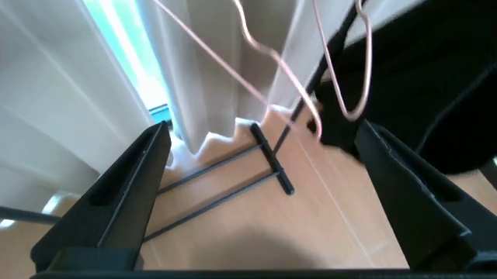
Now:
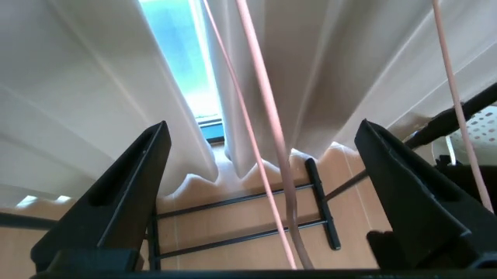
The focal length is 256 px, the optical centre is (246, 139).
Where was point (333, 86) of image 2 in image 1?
[255, 46]
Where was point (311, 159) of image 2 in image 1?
[254, 123]
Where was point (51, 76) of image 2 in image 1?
out of view
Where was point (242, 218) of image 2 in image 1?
[205, 190]
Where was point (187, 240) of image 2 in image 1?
[157, 223]
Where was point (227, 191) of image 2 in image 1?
[185, 169]
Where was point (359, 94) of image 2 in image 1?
[278, 49]
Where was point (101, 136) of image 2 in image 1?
[47, 127]
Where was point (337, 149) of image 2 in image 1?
[274, 110]
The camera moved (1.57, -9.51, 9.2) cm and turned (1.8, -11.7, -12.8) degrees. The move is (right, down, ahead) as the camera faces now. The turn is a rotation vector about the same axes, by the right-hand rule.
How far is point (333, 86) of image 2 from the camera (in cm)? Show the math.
Match in image 1: (255, 46)
Lens distortion: small
With the camera's turn undone = (255, 46) rotated by (-1.8, 11.7, 12.8) degrees = (328, 62)
Disparity in y = 62 - 86 = -24 px
Pixels from centre = 62 - 139 = -77 px
Depth = (focal length × move down - pixels from centre × move ahead) / disparity = (256 × (-9.51) - (-77) × 9.2) / (-24) = (-2434.56 - (-708.4)) / (-24) = -1726.16 / (-24) = 71.9 cm
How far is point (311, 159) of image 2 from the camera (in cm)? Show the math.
Match in image 1: (254, 123)
Lens distortion: small
With the camera's turn undone = (254, 123) rotated by (-1.8, 11.7, 12.8) degrees = (310, 139)
Disparity in y = 139 - 159 = -20 px
Pixels from centre = 139 - 139 = 0 px
Depth = (focal length × move down - pixels from centre × move ahead) / disparity = (256 × (-9.51) - 0 × 9.2) / (-20) = (-2434.56 - 0) / (-20) = -2434.56 / (-20) = 121.7 cm
